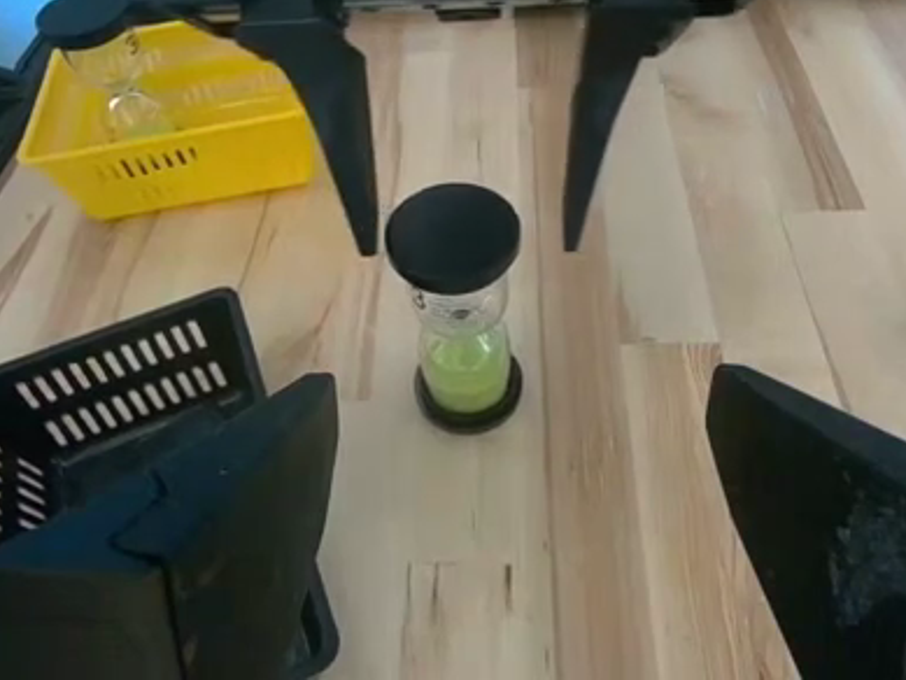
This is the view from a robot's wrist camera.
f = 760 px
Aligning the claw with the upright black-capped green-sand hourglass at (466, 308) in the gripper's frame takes 0.010 metres to the left and 0.045 metres down.
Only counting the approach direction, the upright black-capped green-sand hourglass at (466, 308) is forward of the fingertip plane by 0.140 metres.
